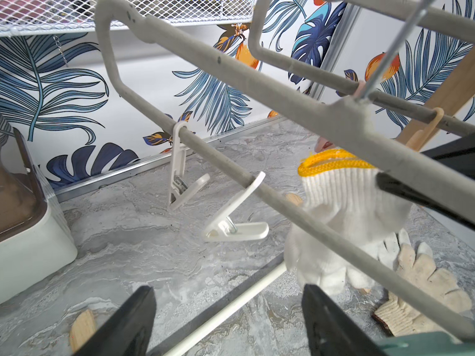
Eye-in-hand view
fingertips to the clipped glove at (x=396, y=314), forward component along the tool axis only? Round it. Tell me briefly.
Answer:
About 6 inches, forward only.
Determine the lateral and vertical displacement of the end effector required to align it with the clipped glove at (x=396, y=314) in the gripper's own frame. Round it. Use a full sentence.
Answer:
The offset is 11 inches to the right and 11 inches down.
